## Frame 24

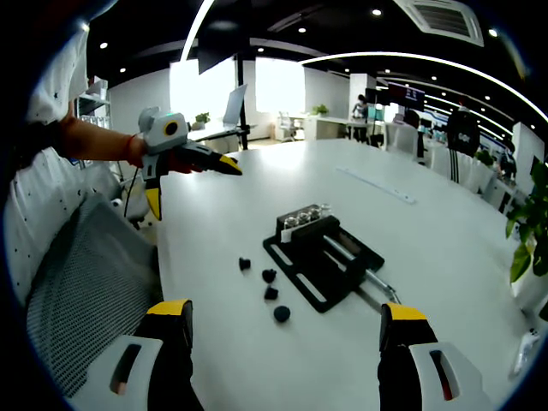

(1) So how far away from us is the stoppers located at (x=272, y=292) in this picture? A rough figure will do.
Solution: It's roughly 21 cm from the lens.
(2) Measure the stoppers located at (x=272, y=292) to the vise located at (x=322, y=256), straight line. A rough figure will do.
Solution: That's roughly 9 cm.
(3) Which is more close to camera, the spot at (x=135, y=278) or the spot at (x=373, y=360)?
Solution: That's the spot at (x=373, y=360).
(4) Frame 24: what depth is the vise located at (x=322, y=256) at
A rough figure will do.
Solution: Around 25 cm.
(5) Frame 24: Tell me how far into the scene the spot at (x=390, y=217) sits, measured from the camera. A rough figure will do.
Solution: Estimated at 36 cm.
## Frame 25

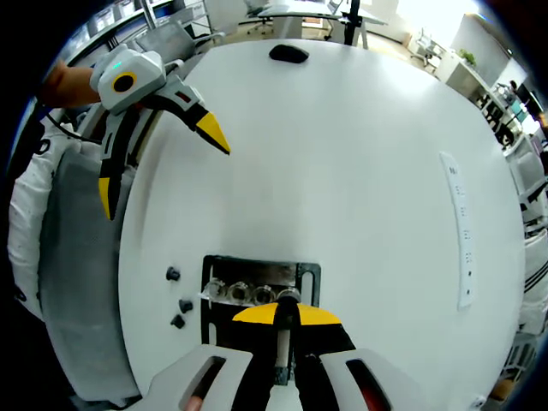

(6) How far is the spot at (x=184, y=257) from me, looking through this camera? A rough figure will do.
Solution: 20 cm or so.
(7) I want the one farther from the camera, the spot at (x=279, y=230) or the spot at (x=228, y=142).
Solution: The spot at (x=228, y=142), by depth.
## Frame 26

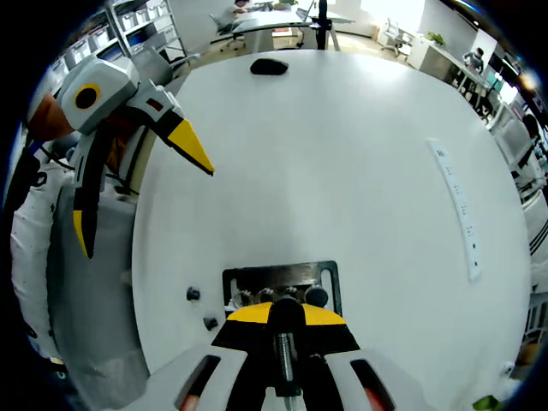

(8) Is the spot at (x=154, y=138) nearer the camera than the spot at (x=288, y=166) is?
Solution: No.
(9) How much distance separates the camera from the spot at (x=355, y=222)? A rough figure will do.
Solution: It's 22 cm away.
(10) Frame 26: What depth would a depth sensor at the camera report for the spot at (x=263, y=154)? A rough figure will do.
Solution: Roughly 26 cm from the viewpoint.
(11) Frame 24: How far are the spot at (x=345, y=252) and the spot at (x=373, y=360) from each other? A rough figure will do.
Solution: 15 cm
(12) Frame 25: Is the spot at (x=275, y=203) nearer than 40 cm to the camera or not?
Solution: Yes.
